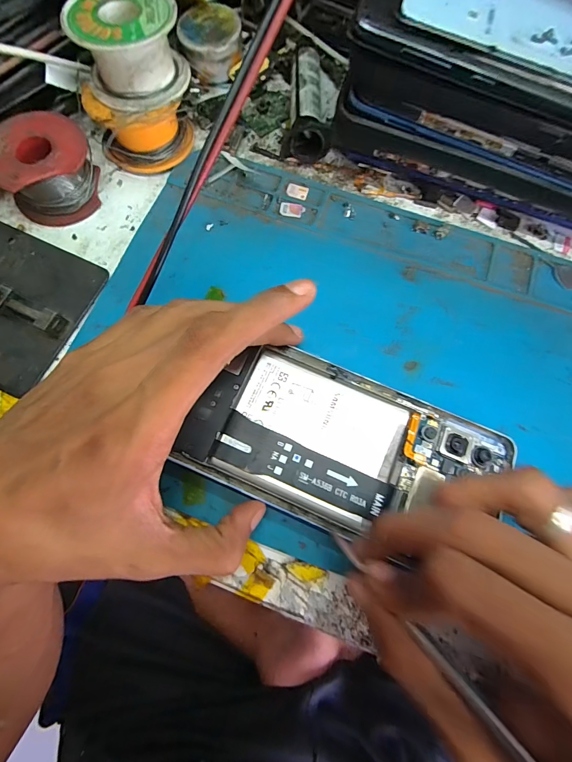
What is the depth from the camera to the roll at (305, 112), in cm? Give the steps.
Opposite edges: (314, 49), (300, 163)
True size across the line of sight ≈ 7.0 cm
Size in the image = √((314 − 300)² + (163 − 49)²) = 115 px
Focal length ≈ 350 px
Depth = focal length × true size / size in the image = 350 × 7.0 / 115 = 21.3 cm
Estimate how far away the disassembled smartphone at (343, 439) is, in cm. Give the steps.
Opposite edges: (235, 358), (505, 470)
True size across the line of sight ≈ 13.6 cm
Size in the image = √((505 − 235)² + (470 − 358)²) = 292 px
Depth = focal length × true size / size in the image = 350 × 13.6 / 292 = 16.3 cm
